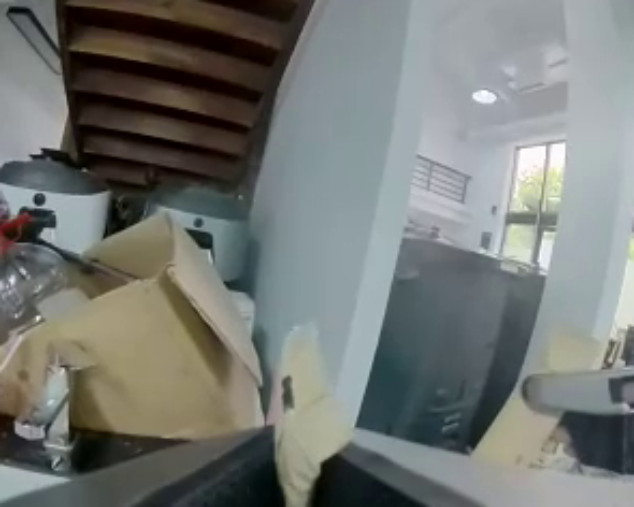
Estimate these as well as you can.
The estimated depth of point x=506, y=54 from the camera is 1.58 m.
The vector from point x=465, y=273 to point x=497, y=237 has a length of 0.98 m.
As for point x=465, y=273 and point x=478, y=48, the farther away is point x=478, y=48.
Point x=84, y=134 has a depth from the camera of 2.02 m.
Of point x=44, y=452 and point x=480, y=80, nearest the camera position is point x=44, y=452.
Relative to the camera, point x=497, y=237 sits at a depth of 1.83 m.
